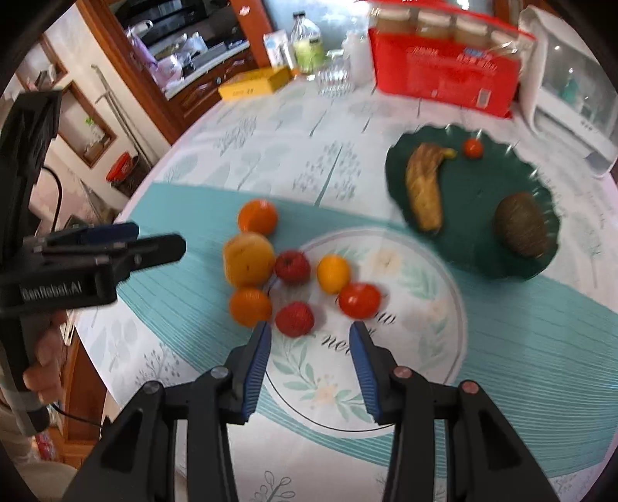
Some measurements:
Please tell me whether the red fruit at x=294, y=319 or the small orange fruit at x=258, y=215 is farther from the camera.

the small orange fruit

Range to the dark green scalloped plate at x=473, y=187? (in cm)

22.4 cm

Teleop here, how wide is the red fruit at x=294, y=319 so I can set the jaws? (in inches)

1.3 in

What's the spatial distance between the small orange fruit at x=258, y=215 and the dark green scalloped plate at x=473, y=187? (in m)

0.256 m

